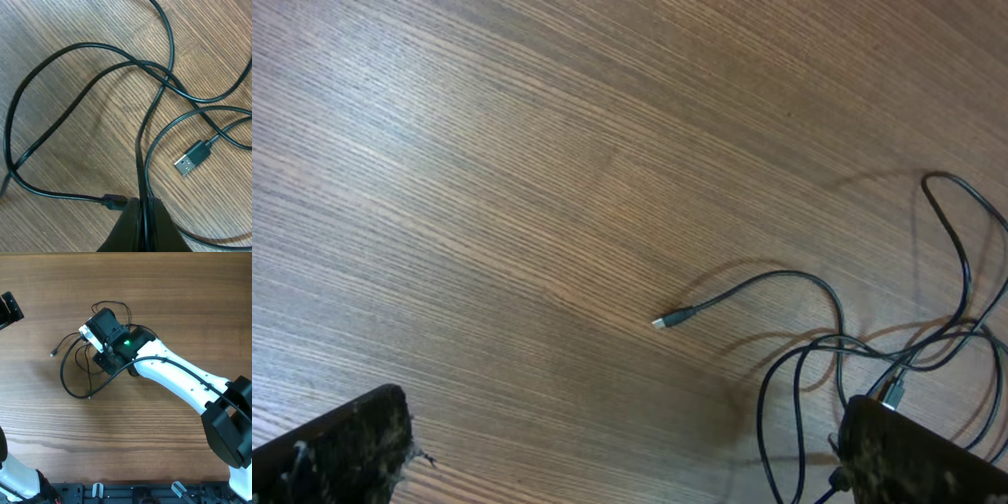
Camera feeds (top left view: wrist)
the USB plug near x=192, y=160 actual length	1.4 inches.
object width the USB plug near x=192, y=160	0.6 inches.
